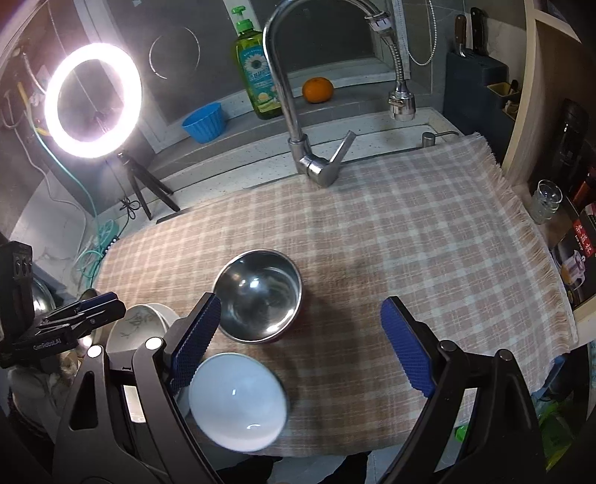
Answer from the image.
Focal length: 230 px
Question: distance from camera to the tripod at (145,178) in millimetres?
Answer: 436 mm

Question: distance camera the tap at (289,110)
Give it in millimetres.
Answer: 316 mm

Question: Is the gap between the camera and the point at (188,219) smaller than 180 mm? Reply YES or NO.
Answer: NO

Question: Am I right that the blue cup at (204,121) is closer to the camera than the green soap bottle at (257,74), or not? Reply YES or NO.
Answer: NO

